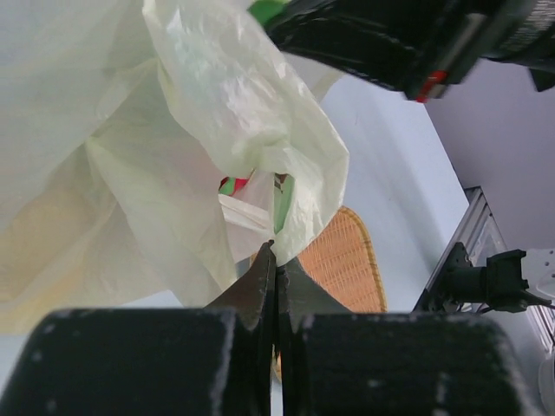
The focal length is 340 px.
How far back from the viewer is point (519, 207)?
778mm

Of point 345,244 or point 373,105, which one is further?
point 373,105

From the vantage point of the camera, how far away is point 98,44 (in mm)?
258

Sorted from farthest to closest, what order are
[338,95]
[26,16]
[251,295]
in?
1. [338,95]
2. [26,16]
3. [251,295]

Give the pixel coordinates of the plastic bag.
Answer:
[173,173]

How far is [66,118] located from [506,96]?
0.773 metres

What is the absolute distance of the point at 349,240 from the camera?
0.450m

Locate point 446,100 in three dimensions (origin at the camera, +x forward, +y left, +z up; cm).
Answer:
(75.2, -37.0, 24.5)

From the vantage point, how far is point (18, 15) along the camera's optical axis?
0.853ft

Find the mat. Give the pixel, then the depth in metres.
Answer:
[351, 260], 0.449 metres

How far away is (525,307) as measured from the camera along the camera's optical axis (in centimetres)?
52.1

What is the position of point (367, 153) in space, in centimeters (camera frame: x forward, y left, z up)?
(54.0, -13.8, 9.1)

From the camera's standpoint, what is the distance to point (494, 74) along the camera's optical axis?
0.676 m

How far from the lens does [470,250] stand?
70.2 centimetres

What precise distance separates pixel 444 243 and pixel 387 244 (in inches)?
7.61

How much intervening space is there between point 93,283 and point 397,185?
1.582 feet

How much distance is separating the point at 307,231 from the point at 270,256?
16 mm

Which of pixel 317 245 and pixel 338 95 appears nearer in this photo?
pixel 317 245

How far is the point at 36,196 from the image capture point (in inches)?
9.56
